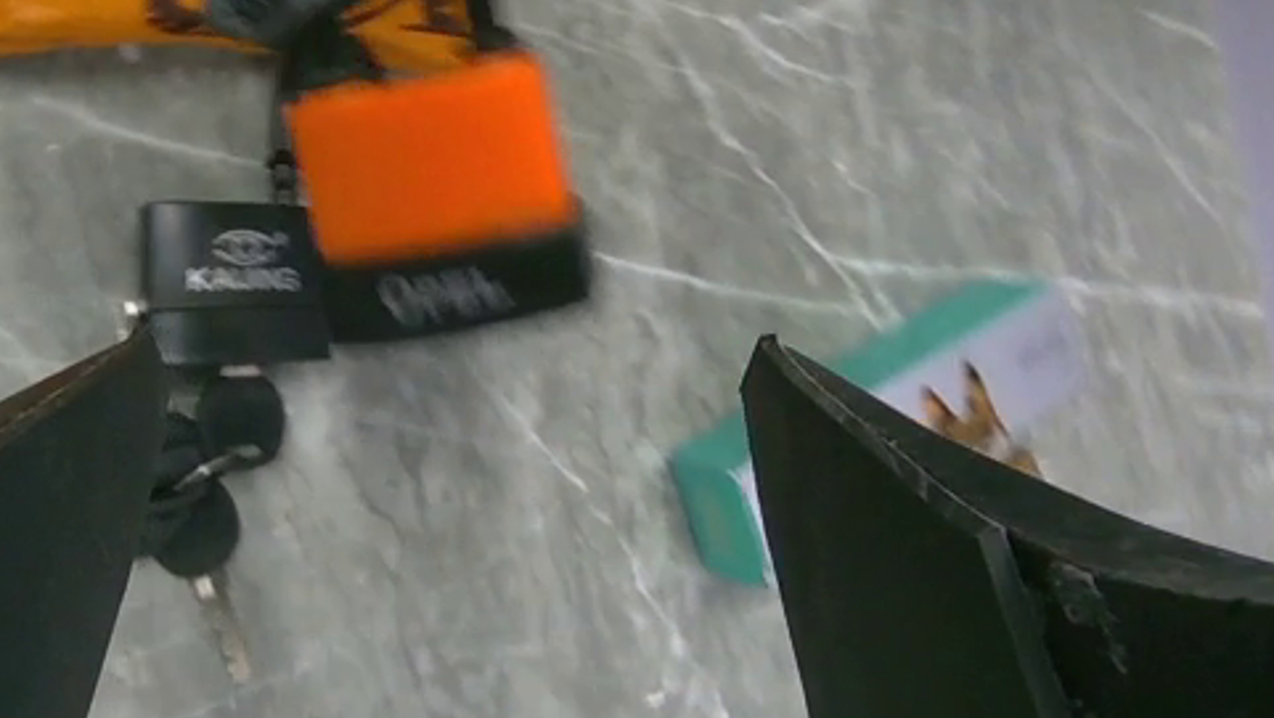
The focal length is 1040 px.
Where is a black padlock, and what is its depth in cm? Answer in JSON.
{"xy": [229, 263], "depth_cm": 29.9}
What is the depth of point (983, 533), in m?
0.081
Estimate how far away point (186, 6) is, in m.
0.291
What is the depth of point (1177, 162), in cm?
54.3
